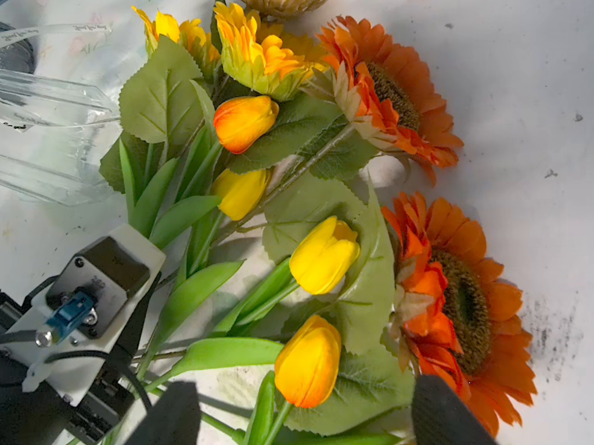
1. Q: fingertip offset to the orange tulip located at x=244, y=115 in gripper frame in centimeters?
3 cm left / 0 cm up / 18 cm forward
